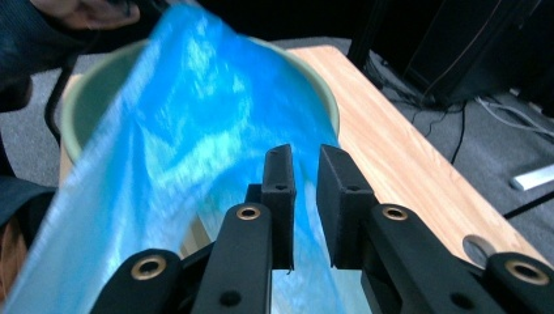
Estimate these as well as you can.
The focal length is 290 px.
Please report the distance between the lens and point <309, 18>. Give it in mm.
That's 1531 millimetres.
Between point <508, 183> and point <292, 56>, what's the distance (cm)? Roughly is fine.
Close to 152 centimetres.
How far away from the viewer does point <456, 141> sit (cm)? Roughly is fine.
I'd estimate 148 centimetres.
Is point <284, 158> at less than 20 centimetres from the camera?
yes
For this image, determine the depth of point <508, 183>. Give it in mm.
Estimated at 1336 millimetres.
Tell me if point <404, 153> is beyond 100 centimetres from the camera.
no
